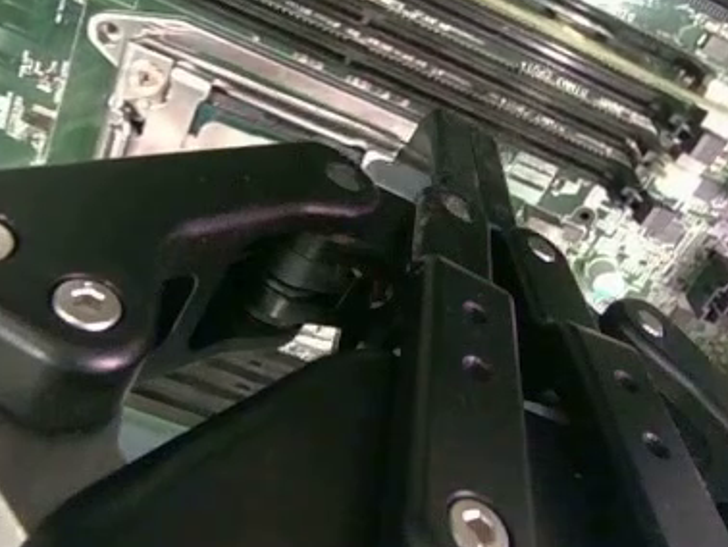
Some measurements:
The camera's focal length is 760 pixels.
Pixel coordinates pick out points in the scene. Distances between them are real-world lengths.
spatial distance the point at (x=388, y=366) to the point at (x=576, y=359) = 0.025 m
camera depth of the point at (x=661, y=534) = 0.072 m
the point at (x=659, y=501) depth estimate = 0.076 m
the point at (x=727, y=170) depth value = 0.187 m
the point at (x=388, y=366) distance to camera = 0.088 m
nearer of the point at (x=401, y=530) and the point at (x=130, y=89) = the point at (x=401, y=530)
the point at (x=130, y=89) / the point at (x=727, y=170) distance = 0.149 m
